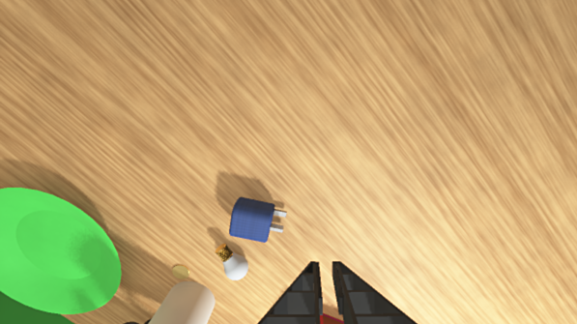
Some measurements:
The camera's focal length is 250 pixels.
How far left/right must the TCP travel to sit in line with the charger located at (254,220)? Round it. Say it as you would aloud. left: seven centimetres
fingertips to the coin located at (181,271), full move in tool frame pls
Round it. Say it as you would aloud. left: nineteen centimetres, down: eleven centimetres, forward: twenty-one centimetres
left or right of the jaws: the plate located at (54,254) left
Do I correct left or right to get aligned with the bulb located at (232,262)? left
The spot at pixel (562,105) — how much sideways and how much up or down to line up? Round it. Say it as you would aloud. right: twenty-seven centimetres, up: eleven centimetres
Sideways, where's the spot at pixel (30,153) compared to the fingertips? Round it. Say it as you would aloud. left: thirty-five centimetres
